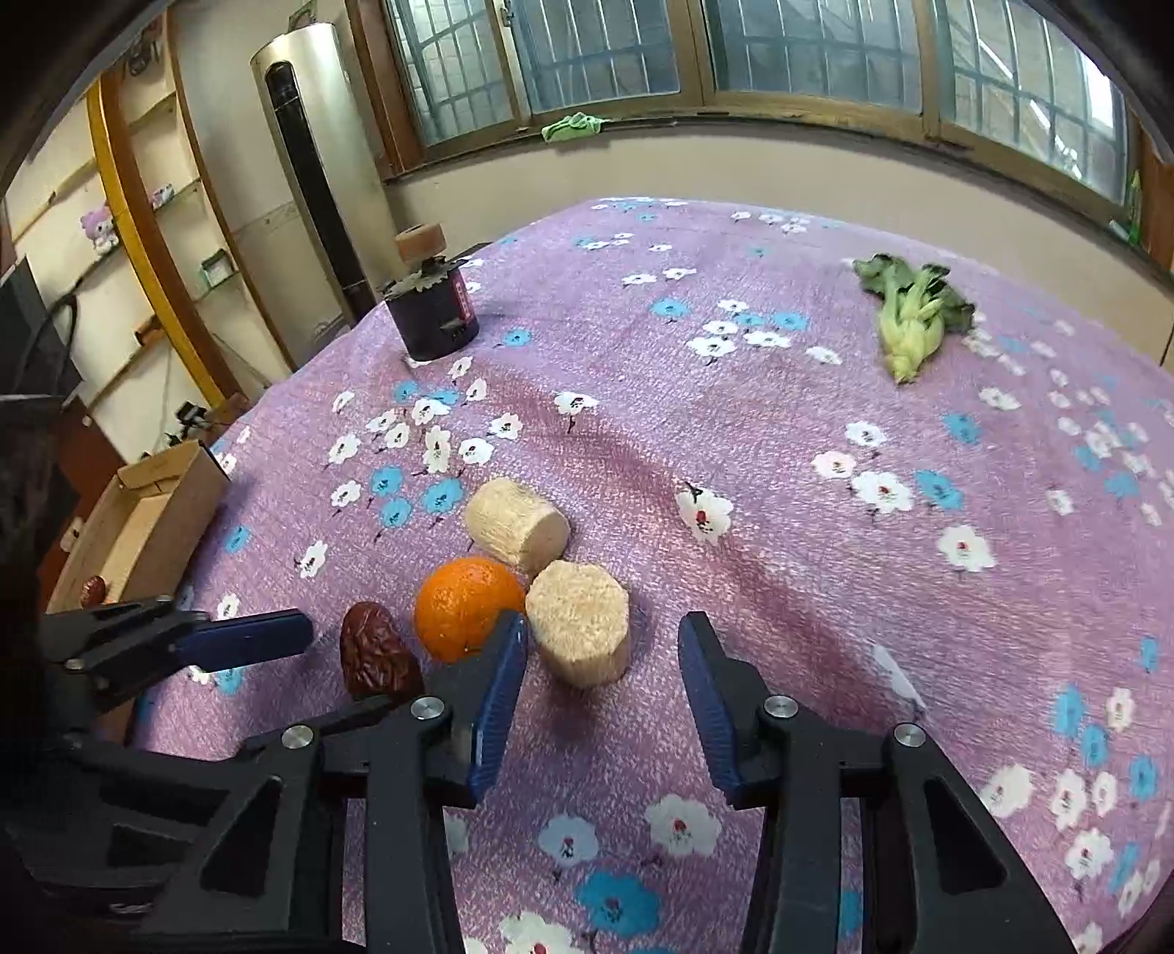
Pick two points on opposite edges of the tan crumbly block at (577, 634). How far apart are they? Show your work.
True span ≈ 3.7 cm
Opposite edges: (576, 563), (578, 687)
Span in the image = √((578 - 576)² + (687 - 563)²) = 124 px
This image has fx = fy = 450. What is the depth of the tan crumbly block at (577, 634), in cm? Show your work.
Depth = focal length × true span / span in the image = 450 × 3.7 / 124 = 13.4 cm
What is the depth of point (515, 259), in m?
0.403
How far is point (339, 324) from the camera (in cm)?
180.1
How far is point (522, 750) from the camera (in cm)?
12.2
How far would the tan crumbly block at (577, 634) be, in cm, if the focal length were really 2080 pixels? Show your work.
Depth = focal length × true span / span in the image = 2080 × 3.7 / 124 = 62.1 cm
